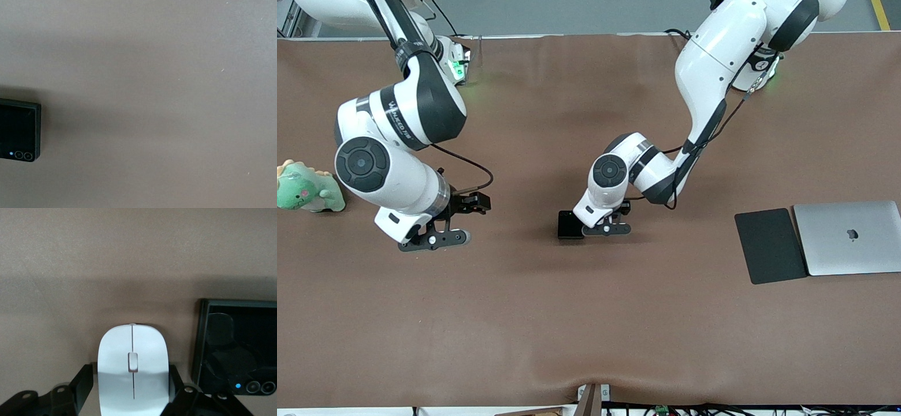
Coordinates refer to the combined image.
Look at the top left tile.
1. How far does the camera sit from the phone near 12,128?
43.1cm
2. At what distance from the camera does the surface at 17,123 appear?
42.9cm
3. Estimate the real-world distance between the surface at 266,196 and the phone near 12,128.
36.9cm
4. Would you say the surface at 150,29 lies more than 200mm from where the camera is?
yes
